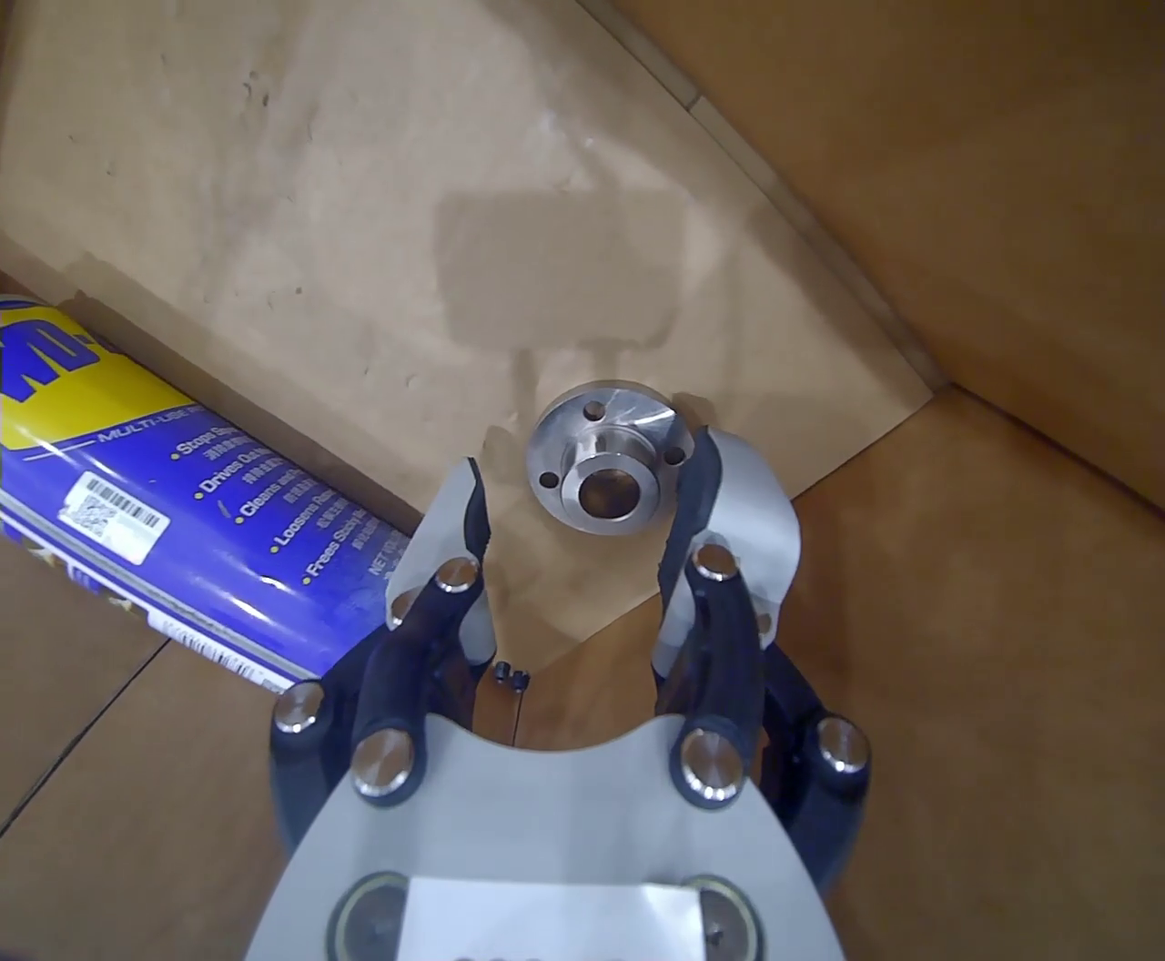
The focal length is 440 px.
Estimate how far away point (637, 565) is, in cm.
17.5
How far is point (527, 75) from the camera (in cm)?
10.0
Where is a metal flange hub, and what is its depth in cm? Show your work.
Position in the image: (603, 463)
Edges: (574, 529), (636, 384)
Size in the image = √((636 - 574)² + (529 - 384)²) = 158 px
Physical size ≈ 5.2 cm
Depth = focal length × physical size / size in the image = 440 × 5.2 / 158 = 14.5 cm
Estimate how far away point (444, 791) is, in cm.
5.6
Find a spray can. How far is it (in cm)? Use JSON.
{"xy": [156, 511], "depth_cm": 11.2}
